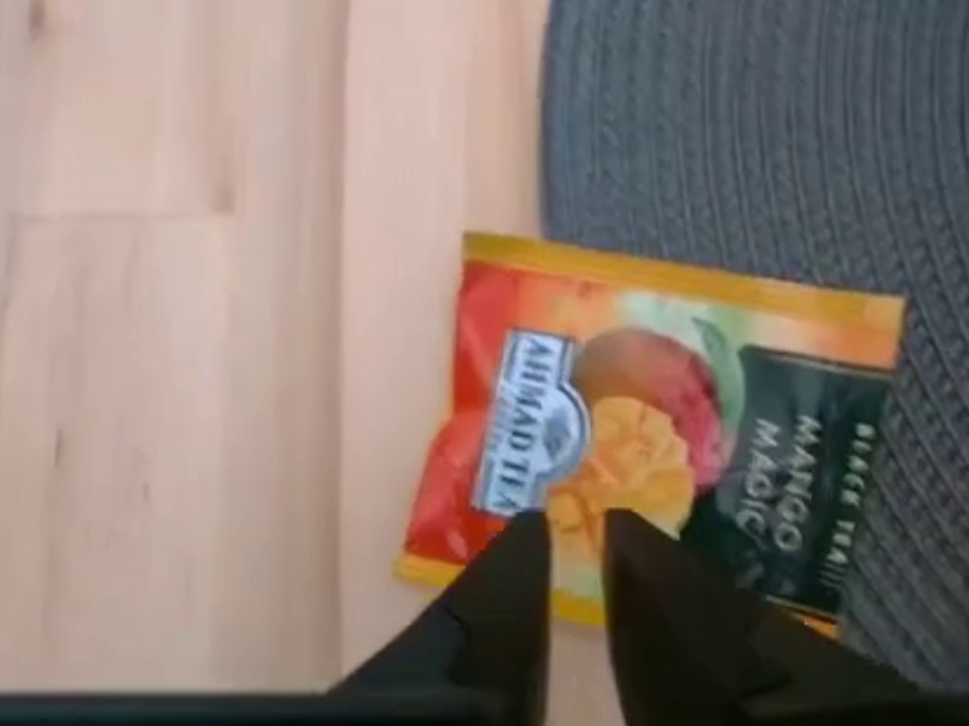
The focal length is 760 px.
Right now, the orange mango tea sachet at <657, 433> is three centimetres from the gripper tips.
